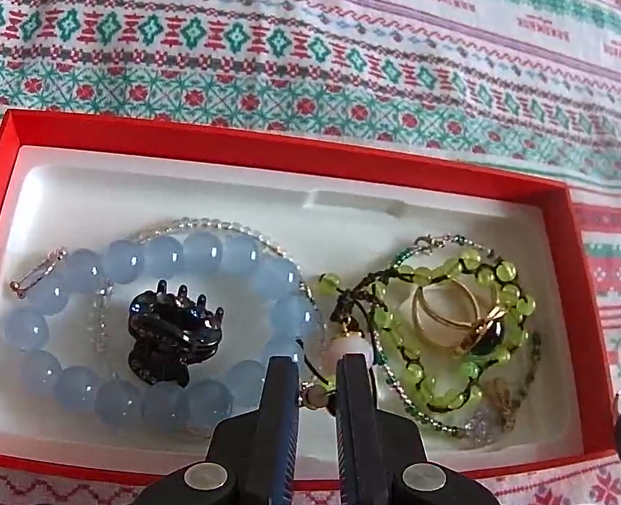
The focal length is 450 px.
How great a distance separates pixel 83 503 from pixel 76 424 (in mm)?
43

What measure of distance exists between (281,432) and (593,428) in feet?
0.338

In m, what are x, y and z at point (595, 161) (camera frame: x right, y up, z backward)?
(0.153, 0.047, -0.253)

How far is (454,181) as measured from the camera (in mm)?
161

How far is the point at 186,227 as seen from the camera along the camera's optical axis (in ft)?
0.482

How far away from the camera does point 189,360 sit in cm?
12.7

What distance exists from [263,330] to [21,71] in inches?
5.76

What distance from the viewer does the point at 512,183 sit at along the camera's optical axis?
0.163 metres

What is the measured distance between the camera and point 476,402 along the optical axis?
0.148m

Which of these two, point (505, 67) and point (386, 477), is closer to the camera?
point (386, 477)

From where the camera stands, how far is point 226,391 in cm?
13.0

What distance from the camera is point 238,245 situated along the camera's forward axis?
14.5cm

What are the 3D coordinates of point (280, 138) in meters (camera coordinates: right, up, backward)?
(-0.008, 0.031, -0.144)

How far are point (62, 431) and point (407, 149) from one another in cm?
16.6

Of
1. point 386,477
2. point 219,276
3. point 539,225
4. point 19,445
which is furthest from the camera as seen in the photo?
point 539,225

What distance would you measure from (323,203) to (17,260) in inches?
3.54

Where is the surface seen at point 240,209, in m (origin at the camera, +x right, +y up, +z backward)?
(-0.020, 0.012, -0.153)

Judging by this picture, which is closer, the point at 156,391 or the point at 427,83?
the point at 156,391

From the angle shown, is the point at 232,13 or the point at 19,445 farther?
the point at 232,13

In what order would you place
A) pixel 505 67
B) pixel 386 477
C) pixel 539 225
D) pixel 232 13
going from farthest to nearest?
1. pixel 505 67
2. pixel 232 13
3. pixel 539 225
4. pixel 386 477

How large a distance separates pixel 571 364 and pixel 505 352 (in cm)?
2.7

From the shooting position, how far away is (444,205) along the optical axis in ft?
0.542

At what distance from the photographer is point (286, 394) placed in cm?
10.5
